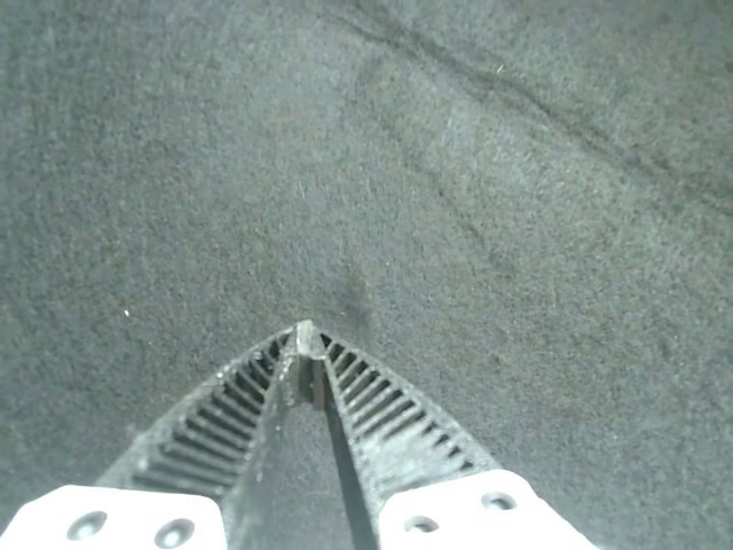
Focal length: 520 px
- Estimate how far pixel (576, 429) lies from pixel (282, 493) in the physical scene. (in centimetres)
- Around 8.3 cm
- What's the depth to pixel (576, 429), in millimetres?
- Around 147 mm
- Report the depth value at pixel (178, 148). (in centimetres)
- Around 15.2 cm
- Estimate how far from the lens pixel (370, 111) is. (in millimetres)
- Around 160 mm
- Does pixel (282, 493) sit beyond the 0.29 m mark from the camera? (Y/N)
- N
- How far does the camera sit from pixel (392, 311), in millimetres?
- Around 149 mm
